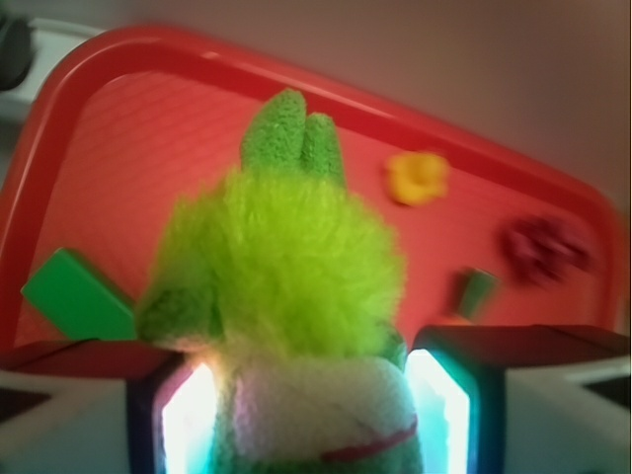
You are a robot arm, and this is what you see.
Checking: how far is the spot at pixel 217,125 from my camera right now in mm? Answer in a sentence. Along the camera's viewing axis, the spot at pixel 217,125 is 188 mm out.
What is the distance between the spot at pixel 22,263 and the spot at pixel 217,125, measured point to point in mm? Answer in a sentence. The spot at pixel 22,263 and the spot at pixel 217,125 sit about 126 mm from each other.
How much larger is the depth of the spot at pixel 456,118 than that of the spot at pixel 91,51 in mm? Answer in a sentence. How much farther the spot at pixel 456,118 is than the spot at pixel 91,51 from the camera: 43 mm.
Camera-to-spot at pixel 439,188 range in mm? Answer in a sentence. The distance between the camera and the spot at pixel 439,188 comes out to 202 mm.
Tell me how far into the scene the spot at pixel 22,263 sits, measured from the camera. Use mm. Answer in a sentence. The spot at pixel 22,263 sits 153 mm from the camera.
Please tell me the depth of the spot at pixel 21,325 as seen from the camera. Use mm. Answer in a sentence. Seen from the camera, the spot at pixel 21,325 lies at a depth of 155 mm.
